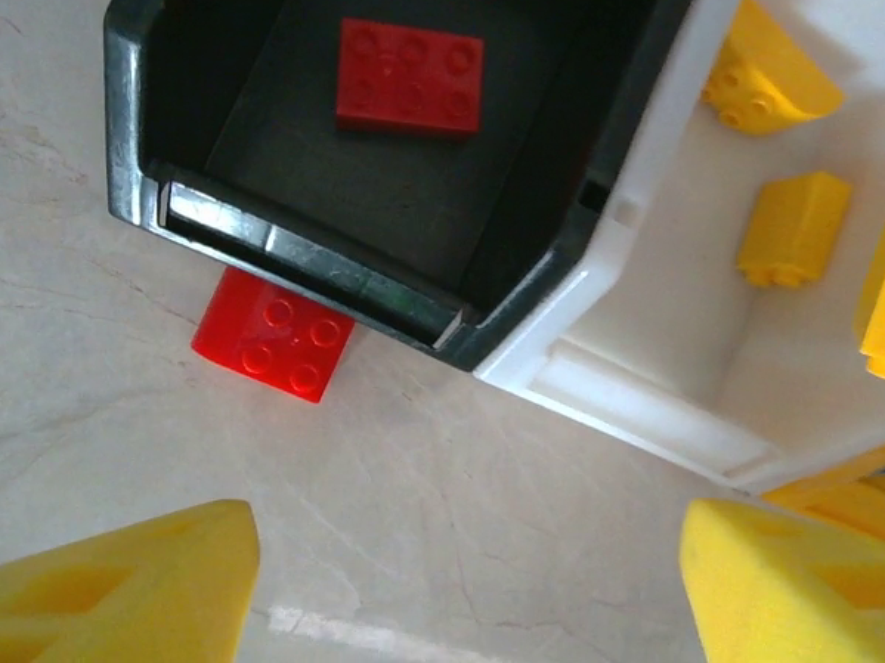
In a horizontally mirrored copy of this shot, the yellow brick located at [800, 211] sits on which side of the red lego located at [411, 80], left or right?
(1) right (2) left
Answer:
2
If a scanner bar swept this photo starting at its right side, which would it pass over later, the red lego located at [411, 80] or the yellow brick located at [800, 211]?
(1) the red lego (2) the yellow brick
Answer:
1
